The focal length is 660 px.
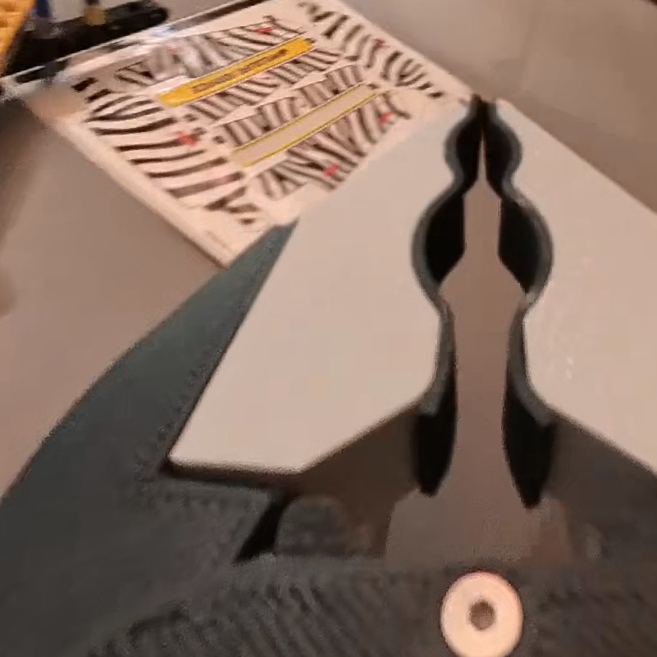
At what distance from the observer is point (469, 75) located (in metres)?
0.29

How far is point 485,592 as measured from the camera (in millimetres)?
57

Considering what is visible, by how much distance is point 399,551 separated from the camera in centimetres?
17.7

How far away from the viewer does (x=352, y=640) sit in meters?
0.06

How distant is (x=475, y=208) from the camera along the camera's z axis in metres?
0.24

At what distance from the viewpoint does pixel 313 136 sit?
9.68 inches

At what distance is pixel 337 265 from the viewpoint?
0.09 meters

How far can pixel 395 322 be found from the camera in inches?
3.24
